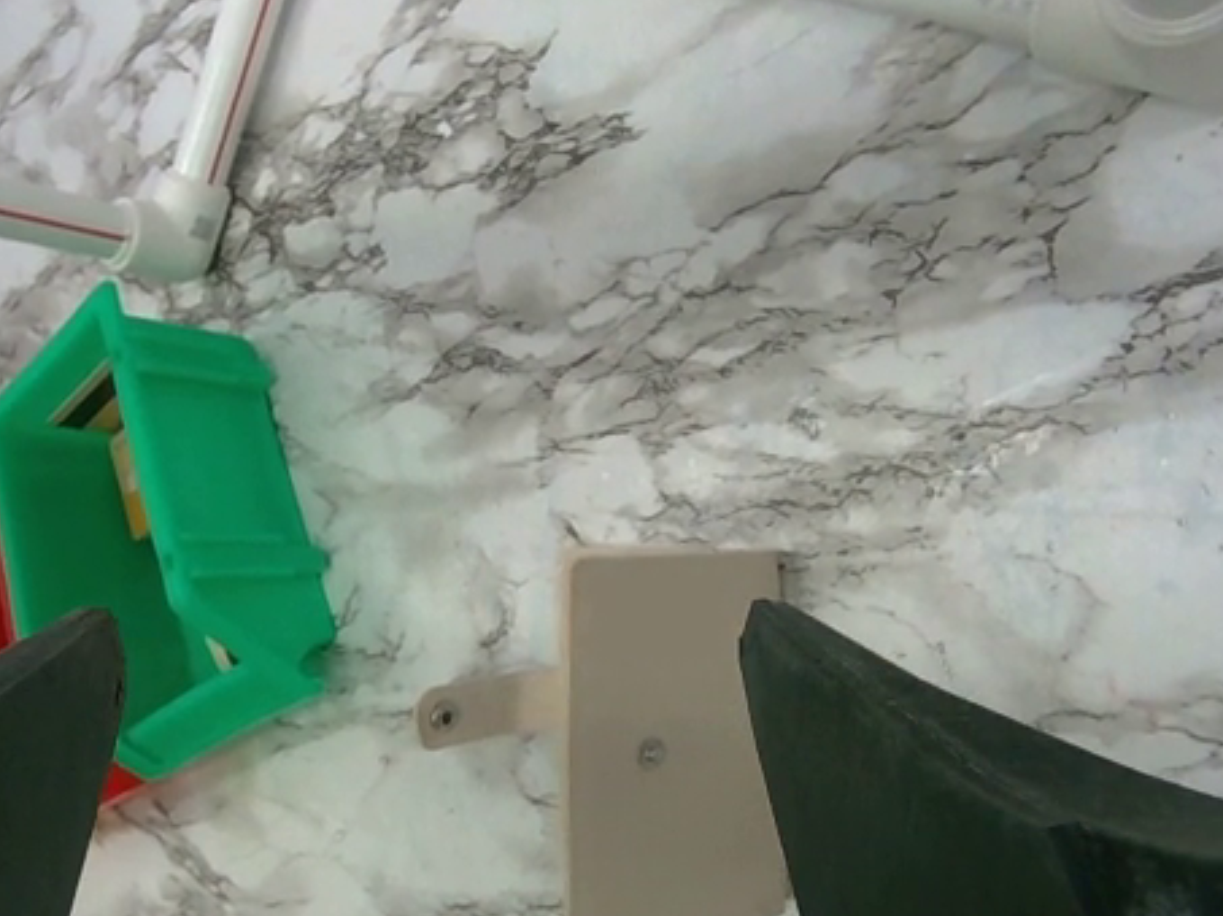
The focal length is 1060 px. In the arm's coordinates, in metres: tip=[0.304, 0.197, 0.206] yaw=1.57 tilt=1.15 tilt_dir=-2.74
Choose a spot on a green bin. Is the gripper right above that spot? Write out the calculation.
Green bin: at (222, 609)
Going straight down, the gripper lands at: (910, 623)
Offset right in the image: about -0.228 m
Offset up in the image: about 0.009 m
Image right, in the arm's axes = (cos(yaw), sin(yaw)) = (cos(1.57), sin(1.57)) = (0.001, 1.000)
Image up, in the arm's axes = (-sin(yaw), cos(yaw)) = (-1.000, 0.001)
Move = offset right * image right + offset up * image up = -0.228 * (0.001, 1.000) + 0.009 * (-1.000, 0.001) = (-0.009, -0.228) m
New position = tip + move = (0.304, 0.197) + (-0.009, -0.228) = (0.295, -0.031) m
Length of the move = sqrt((-0.009)^2 + (-0.228)^2) = 0.228 m
Lined up (within 0.02 m)? 0.228 >= 0.02, so no
